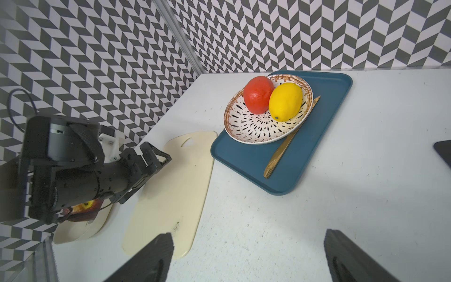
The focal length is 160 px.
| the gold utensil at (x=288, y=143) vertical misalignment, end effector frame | down: 4.9 centimeters |
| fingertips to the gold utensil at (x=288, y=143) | 24.1 centimeters |
